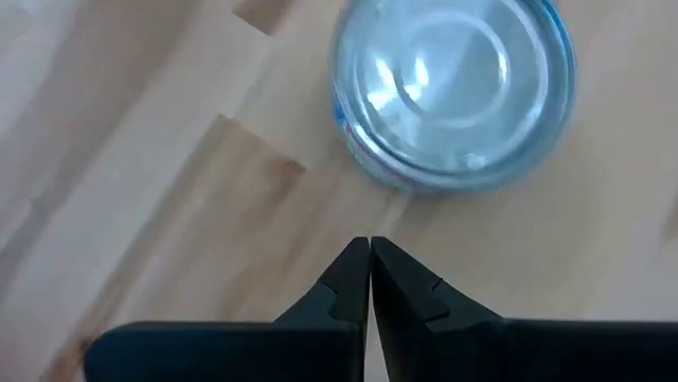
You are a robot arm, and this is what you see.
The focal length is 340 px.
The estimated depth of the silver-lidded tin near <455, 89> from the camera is 11.8 cm.
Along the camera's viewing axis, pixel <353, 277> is 7.5 cm out.
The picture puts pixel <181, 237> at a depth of 14.2 cm.
